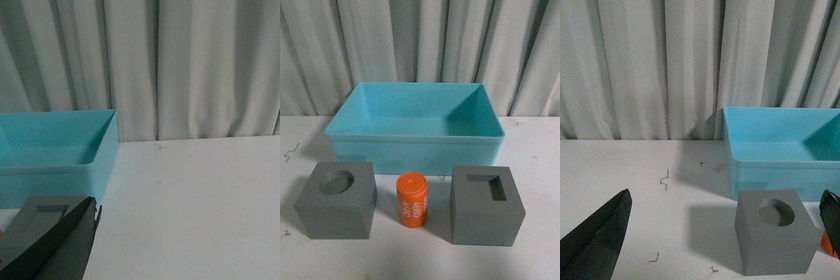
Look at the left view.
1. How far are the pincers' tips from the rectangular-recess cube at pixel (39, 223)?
I'd put it at 31.9 cm.
